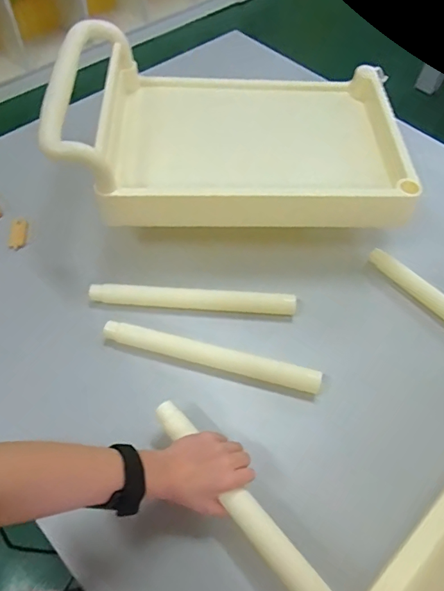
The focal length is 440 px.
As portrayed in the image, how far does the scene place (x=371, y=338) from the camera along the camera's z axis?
658mm

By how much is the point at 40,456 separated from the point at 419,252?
2.410 feet

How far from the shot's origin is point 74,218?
716mm

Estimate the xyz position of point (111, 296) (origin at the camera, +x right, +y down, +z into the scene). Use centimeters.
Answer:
(-16.7, 0.1, 66.7)

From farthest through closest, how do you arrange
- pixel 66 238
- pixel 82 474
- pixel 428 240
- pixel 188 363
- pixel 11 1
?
1. pixel 11 1
2. pixel 428 240
3. pixel 66 238
4. pixel 188 363
5. pixel 82 474

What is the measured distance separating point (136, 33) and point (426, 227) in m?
2.331

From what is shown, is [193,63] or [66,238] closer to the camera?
[66,238]

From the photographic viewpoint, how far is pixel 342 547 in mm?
522

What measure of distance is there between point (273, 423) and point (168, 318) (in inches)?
8.69

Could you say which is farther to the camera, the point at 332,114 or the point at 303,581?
the point at 332,114

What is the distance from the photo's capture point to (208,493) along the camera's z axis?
461 millimetres

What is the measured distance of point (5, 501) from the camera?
12.78 inches

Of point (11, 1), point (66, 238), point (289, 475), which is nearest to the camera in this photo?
point (289, 475)

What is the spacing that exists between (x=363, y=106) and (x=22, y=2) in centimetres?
206.4

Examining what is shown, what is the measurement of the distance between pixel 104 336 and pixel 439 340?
1.581 feet

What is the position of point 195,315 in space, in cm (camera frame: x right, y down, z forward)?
(-4.1, 3.1, 68.3)

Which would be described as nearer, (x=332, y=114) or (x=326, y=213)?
(x=326, y=213)

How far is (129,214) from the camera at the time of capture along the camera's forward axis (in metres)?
0.652

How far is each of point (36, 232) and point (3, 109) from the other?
2.075 meters

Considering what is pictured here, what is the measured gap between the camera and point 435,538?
0.479 metres

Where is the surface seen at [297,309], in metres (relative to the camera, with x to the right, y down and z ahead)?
(0.118, 0.023, 0.688)

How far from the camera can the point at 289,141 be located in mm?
829

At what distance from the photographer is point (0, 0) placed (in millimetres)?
2017
